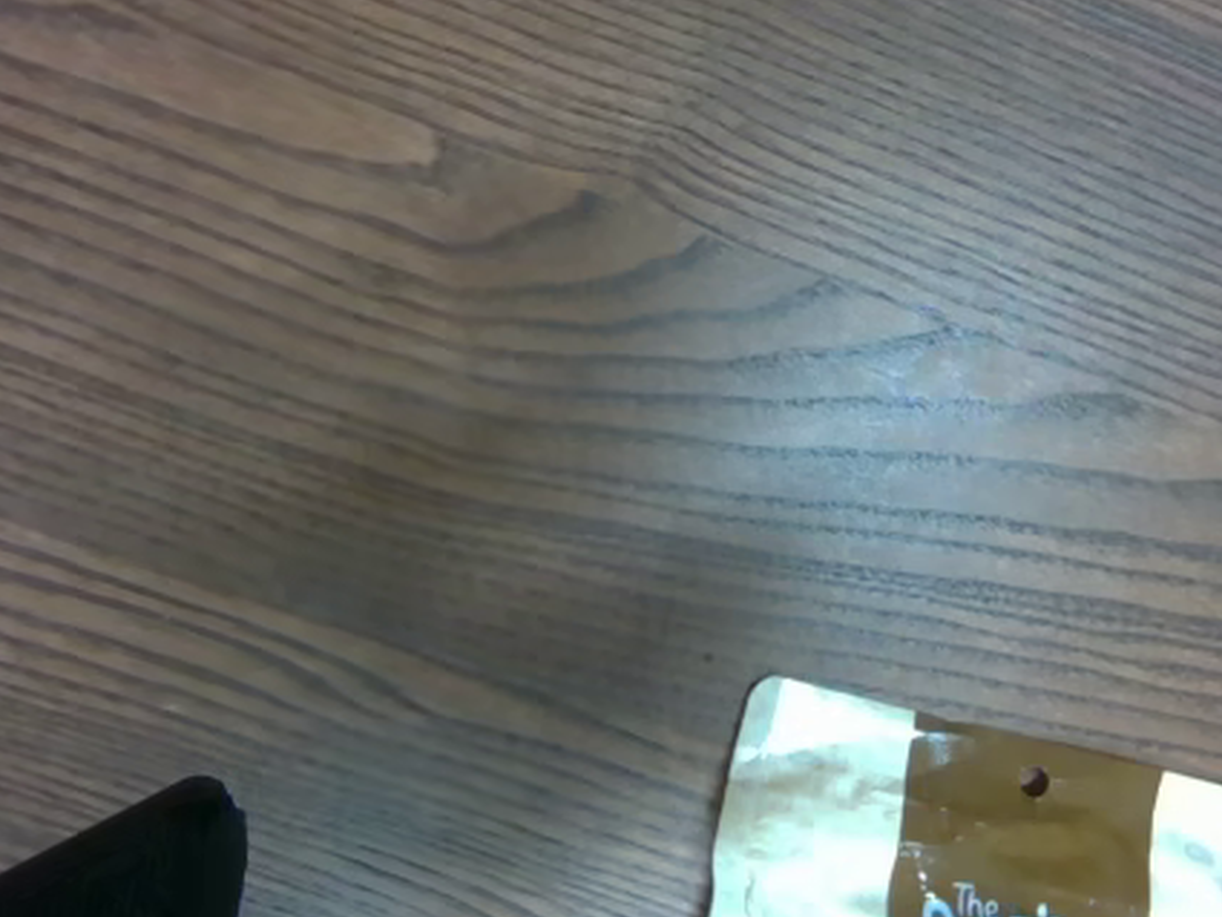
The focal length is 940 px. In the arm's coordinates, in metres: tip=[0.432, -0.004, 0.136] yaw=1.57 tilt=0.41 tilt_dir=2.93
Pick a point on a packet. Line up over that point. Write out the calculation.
Packet: at (898, 860)
Going straight down, the gripper lands at: (672, 600)
Offset right in the image: about 0.059 m
Offset up in the image: about -0.068 m
Image right, in the arm's axes = (cos(yaw), sin(yaw)) = (cos(1.57), sin(1.57)) = (0.001, 1.000)
Image up, in the arm's axes = (-sin(yaw), cos(yaw)) = (-1.000, 0.001)
Move = offset right * image right + offset up * image up = 0.059 * (0.001, 1.000) + (-0.068) * (-1.000, 0.001) = (0.068, 0.059) m
Goal = tip + move = (0.432, -0.004) + (0.068, 0.059) = (0.500, 0.055) m
Length of the move = sqrt(0.068^2 + 0.059^2) = 0.090 m
Already lined up (within 0.02 m)? 0.090 >= 0.02, so no
